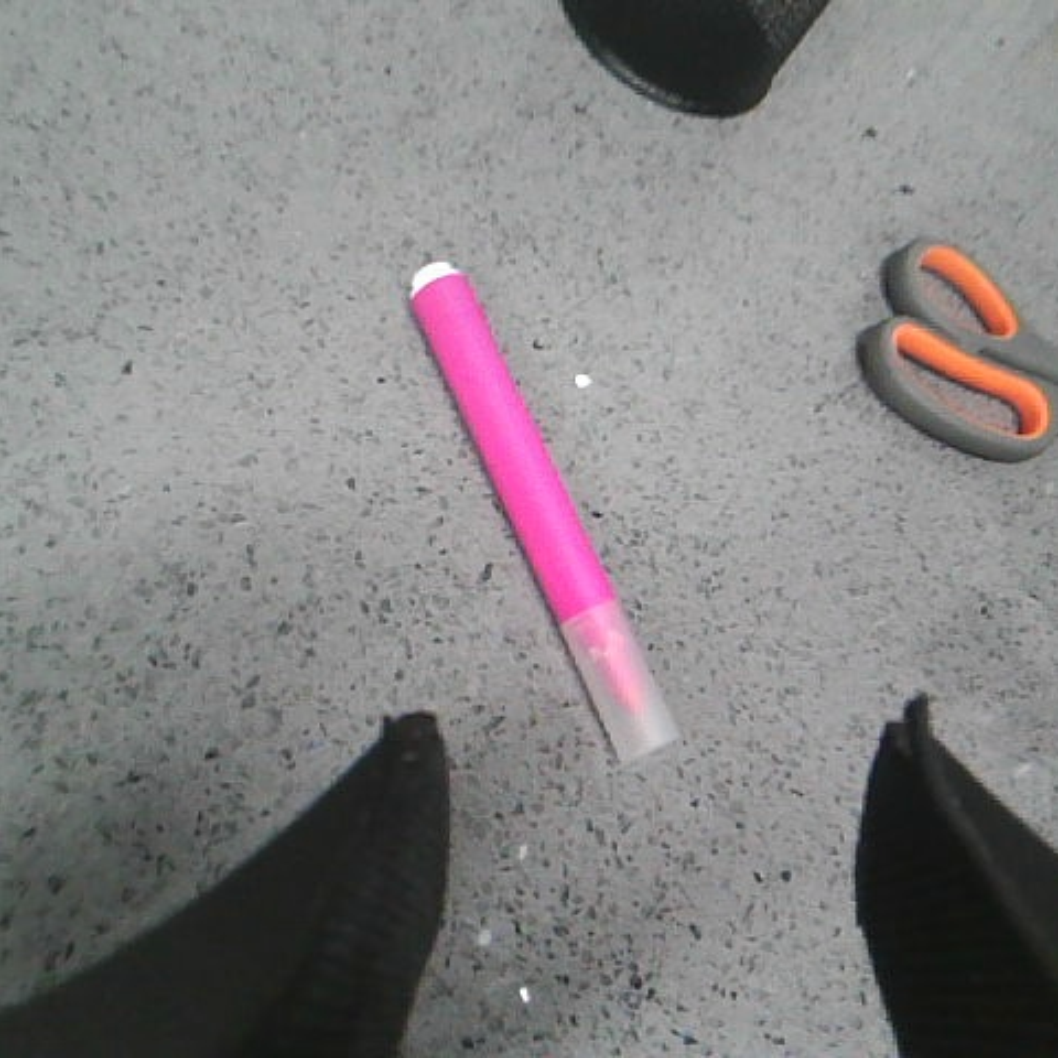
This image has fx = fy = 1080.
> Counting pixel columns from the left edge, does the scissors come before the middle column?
no
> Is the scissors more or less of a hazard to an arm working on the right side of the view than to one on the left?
more
